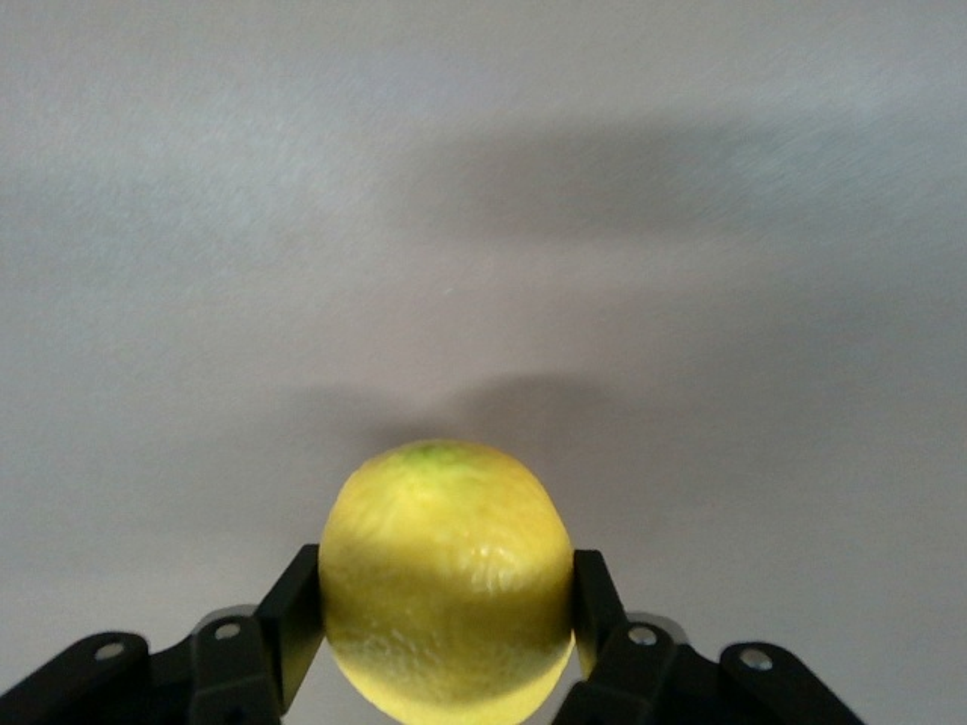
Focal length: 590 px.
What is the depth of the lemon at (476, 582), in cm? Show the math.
Actual size ≈ 6.0 cm
Opposite edges: (321, 582), (570, 582)
Size in the image = 570 - 321 = 249 px
Distance from the camera = focal length · actual size / size in the image = 590 · 6.0 / 249 = 14.2 cm
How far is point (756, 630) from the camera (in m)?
0.228
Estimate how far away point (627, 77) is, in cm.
16.6
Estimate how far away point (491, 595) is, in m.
0.129
